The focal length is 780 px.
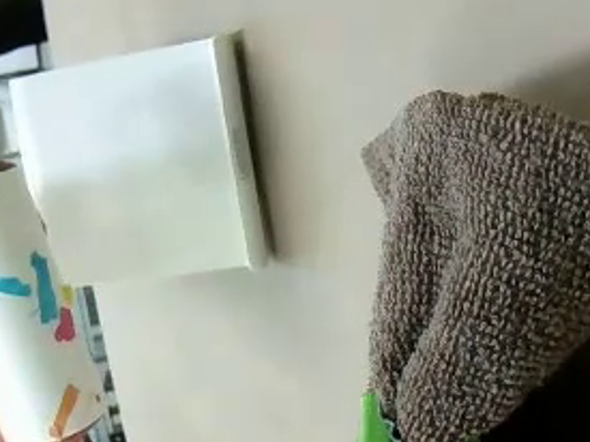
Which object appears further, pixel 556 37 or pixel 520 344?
pixel 556 37

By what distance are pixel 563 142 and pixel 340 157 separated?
0.161m

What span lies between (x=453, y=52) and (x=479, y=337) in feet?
0.365

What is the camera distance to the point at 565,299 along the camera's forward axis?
117 mm

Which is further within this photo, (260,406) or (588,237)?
(260,406)

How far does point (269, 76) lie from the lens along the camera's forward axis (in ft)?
1.025

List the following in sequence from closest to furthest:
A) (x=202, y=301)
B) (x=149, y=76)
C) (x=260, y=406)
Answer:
(x=149, y=76) < (x=260, y=406) < (x=202, y=301)

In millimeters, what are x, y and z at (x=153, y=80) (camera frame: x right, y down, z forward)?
(-59, -59, 322)

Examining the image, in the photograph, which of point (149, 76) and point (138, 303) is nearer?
point (149, 76)

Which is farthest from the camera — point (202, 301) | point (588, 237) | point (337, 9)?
point (202, 301)

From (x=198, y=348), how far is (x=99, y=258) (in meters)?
0.153

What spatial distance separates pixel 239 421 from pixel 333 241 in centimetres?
18.7

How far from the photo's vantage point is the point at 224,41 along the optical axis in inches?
12.99

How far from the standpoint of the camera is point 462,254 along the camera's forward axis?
12.0cm

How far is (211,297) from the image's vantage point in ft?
1.418

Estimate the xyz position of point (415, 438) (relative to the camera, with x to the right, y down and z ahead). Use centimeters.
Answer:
(1.9, 3.4, 11.7)

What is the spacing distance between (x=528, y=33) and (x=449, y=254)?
0.082m

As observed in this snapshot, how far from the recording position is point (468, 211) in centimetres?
12.0

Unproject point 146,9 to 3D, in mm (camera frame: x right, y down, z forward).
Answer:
(-84, -121, 433)

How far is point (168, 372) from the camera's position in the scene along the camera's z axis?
555 millimetres

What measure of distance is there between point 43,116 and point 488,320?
0.273m

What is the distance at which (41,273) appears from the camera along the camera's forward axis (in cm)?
26.9

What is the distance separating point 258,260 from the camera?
0.339 metres
